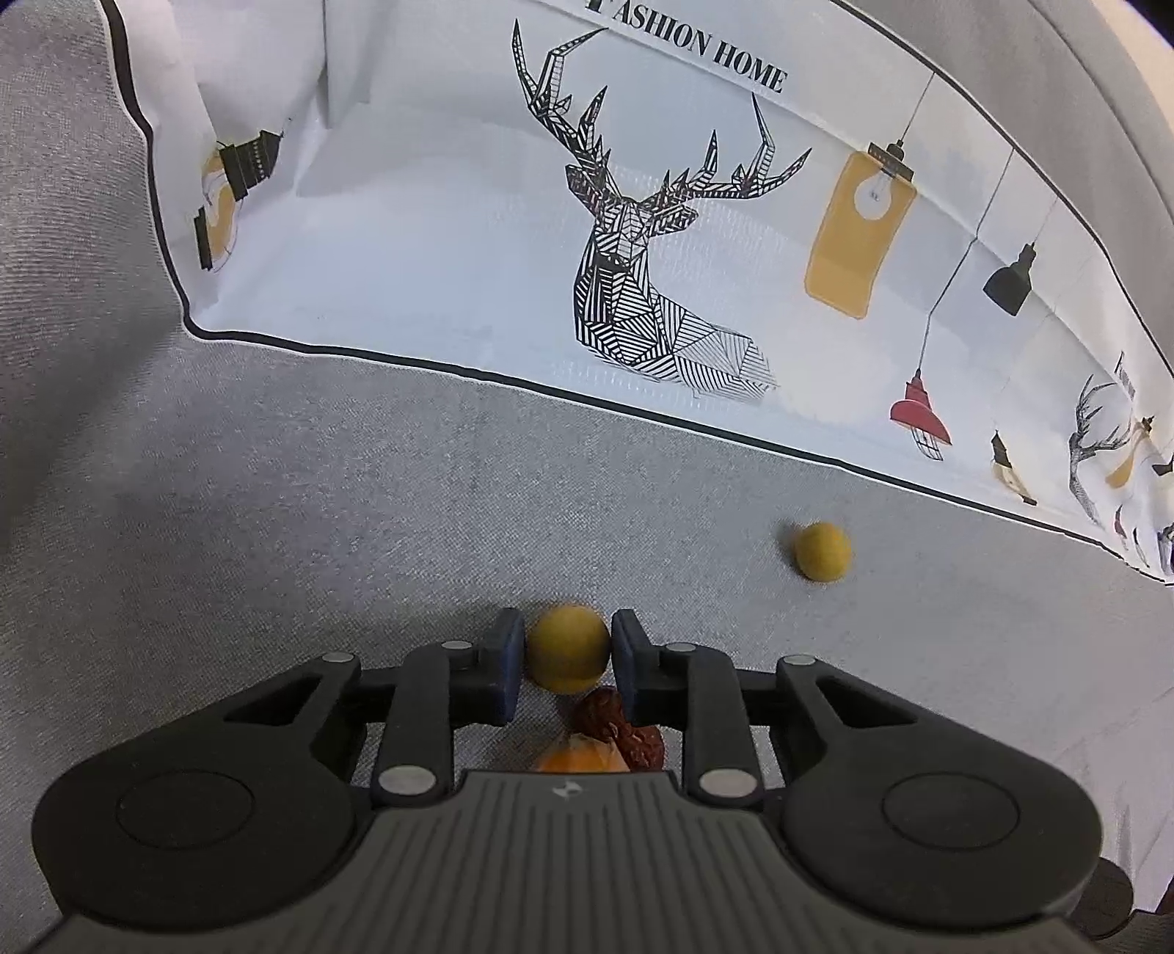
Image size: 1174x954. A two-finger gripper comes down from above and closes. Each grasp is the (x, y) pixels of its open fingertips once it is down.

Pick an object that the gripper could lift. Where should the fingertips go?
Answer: [[759, 546], [864, 567]]

